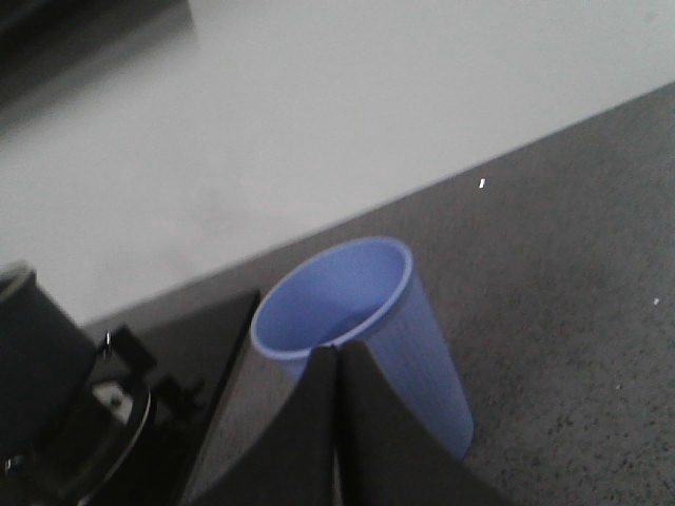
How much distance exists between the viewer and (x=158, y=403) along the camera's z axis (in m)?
0.43

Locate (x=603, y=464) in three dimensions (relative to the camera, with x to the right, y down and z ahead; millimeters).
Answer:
(113, 96, 224)

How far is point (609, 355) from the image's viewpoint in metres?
0.27

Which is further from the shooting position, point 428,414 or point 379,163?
point 379,163

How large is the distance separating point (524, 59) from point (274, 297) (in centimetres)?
39.8

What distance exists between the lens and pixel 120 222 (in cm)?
62.6

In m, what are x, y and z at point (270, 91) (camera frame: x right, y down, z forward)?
(-0.075, -0.159, 0.547)

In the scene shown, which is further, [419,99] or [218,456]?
[419,99]

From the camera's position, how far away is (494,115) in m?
0.55

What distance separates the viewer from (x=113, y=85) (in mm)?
551

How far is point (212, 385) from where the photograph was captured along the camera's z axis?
0.42 metres

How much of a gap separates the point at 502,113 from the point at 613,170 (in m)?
0.15

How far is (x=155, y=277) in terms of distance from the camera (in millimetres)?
662

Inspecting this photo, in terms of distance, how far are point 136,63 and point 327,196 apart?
244mm

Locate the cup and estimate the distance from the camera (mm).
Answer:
[364,328], 203 mm

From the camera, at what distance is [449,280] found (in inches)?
15.78

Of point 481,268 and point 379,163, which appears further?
point 379,163

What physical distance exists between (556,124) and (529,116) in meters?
0.03
